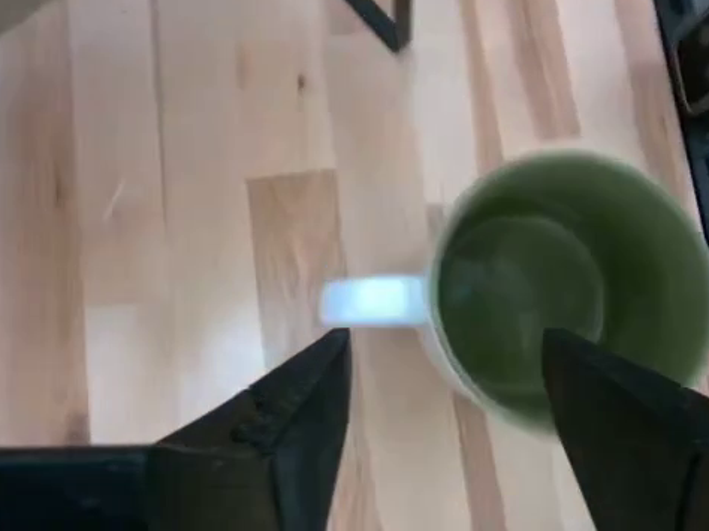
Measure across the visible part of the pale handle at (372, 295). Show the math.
Real size ≈ 2.4 cm
Endpoints: (372, 277), (373, 326)
Size in the image = sqrt((373 - 372)^2 + (326 - 277)^2) = 49 px
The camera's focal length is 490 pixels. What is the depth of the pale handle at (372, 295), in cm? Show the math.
Distance from the camera = focal length * real size / size in the image = 490 * 2.4 / 49 = 24.0 cm
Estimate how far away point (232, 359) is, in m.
0.232
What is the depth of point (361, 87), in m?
0.252
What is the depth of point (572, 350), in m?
0.092
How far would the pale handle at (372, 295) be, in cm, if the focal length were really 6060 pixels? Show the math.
Distance from the camera = focal length * real size / size in the image = 6060 * 2.4 / 49 = 296.8 cm
